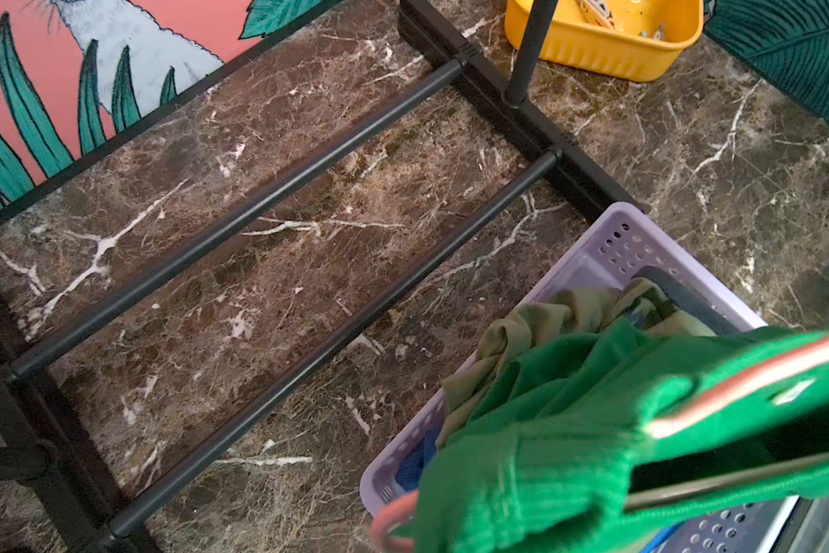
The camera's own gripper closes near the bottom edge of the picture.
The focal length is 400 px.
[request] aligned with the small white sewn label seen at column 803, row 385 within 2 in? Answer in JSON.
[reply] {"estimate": false}
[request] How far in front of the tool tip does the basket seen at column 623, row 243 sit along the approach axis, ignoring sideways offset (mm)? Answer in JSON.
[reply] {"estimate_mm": 327}
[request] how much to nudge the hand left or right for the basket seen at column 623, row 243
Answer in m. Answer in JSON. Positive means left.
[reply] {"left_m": -0.176}
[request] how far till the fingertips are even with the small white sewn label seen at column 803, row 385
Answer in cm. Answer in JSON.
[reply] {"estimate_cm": 2.2}
